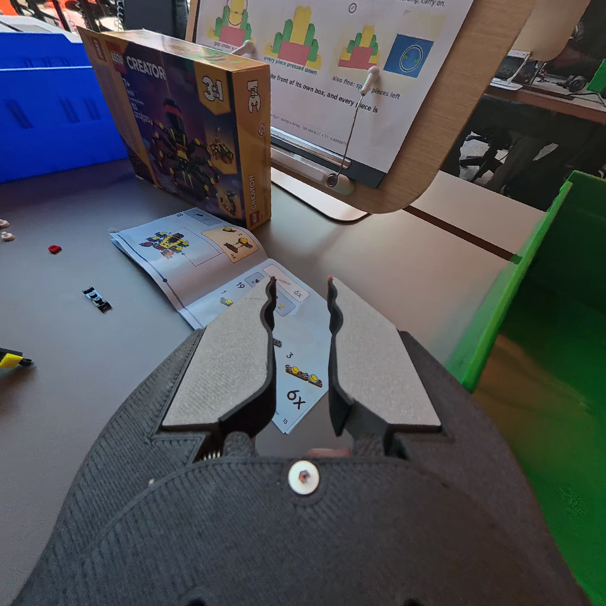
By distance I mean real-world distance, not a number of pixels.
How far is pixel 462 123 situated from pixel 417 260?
5.08 inches

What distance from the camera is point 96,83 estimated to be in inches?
11.83

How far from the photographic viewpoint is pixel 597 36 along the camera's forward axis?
1124 mm

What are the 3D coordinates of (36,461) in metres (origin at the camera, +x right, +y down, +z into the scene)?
(-0.151, 0.090, 0.144)

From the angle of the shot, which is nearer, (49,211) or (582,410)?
(582,410)

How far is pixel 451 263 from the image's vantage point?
292mm

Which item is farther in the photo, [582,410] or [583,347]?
[583,347]

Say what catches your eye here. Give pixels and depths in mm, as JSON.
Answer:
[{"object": "open booklet", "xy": [196, 252], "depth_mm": 236}, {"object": "green bin", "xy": [541, 311], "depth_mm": 255}, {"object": "matte grey table", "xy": [82, 360], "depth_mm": 183}, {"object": "box", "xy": [183, 131], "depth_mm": 243}]

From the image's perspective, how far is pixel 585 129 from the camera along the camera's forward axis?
110.8 centimetres

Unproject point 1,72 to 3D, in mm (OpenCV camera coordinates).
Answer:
(-296, -227, 250)

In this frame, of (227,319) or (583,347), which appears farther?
(583,347)

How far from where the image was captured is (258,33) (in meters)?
0.261

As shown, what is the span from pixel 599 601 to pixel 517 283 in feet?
0.551

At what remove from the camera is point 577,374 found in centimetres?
21.2

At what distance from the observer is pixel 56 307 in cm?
20.8

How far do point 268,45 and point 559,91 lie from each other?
5.153 feet

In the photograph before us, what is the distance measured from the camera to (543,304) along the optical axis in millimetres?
262
